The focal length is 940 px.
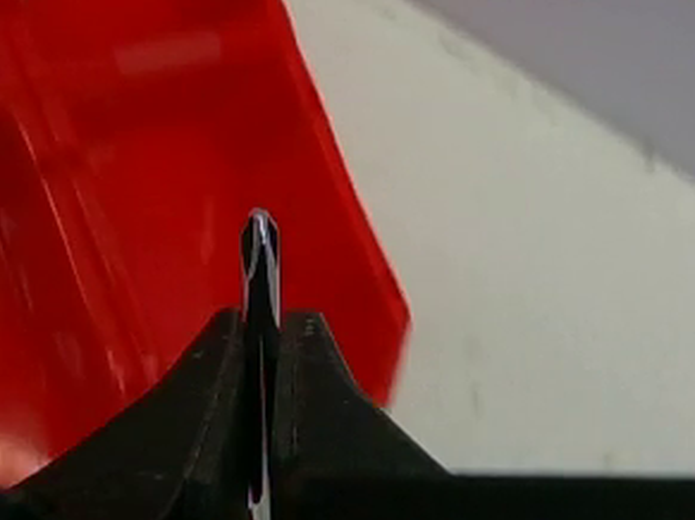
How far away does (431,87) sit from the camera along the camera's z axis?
21.28 inches

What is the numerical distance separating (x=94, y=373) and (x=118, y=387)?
0.016m

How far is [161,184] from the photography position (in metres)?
0.432

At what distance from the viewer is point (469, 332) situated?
510 millimetres

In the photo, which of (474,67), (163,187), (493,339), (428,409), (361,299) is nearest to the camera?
(361,299)

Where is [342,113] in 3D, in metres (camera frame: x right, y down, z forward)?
(-0.003, -0.080, 0.504)

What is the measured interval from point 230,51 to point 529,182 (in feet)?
0.783

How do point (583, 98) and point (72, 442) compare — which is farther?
point (583, 98)

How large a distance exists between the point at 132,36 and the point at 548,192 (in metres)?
0.264

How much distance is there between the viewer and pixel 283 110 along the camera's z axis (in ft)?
1.336

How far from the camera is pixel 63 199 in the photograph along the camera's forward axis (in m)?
0.337

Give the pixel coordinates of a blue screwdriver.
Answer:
(261, 246)

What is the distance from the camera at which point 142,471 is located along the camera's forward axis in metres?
0.084

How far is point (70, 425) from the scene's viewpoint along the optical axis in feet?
1.232

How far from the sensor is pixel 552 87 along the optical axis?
582 millimetres

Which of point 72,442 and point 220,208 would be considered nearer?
point 72,442

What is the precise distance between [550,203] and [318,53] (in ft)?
0.553

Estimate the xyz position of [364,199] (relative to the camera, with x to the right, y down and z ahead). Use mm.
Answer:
(8, -33, 498)
